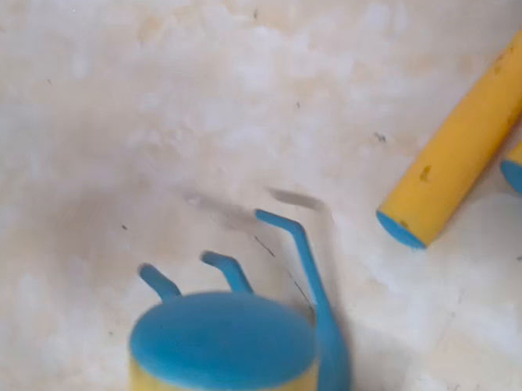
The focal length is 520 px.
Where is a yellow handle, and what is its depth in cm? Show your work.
Pixel: (438, 181)
Edge pixels: (456, 107), (502, 140)
Apparent size = sqrt((502 - 456)^2 + (140 - 107)^2) = 57 px
Actual size ≈ 2.2 cm
Depth = focal length * actual size / apparent size = 520 * 2.2 / 57 = 20.1 cm
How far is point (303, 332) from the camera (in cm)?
7.2
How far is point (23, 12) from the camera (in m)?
0.38
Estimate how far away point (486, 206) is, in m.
0.22
